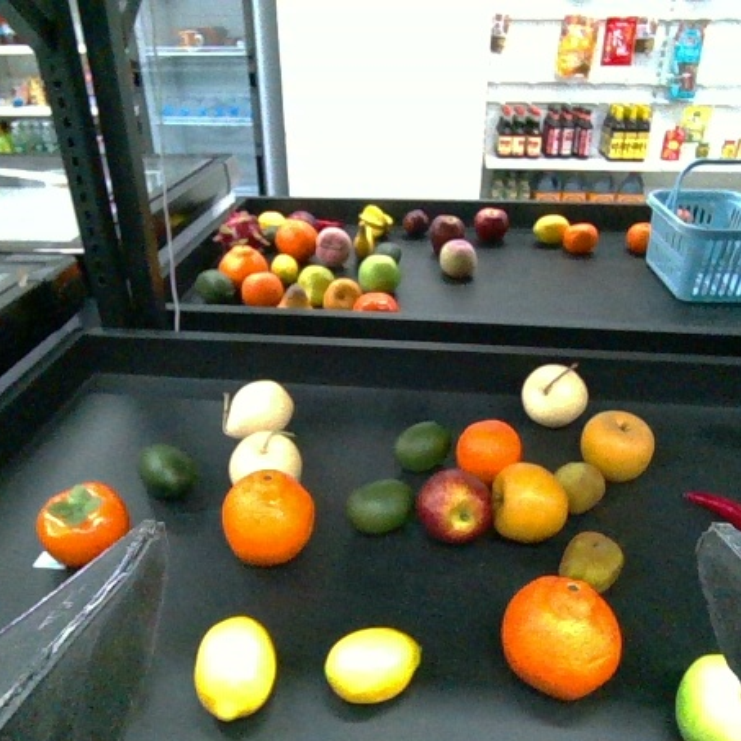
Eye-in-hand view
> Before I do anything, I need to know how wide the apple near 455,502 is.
3.2 in
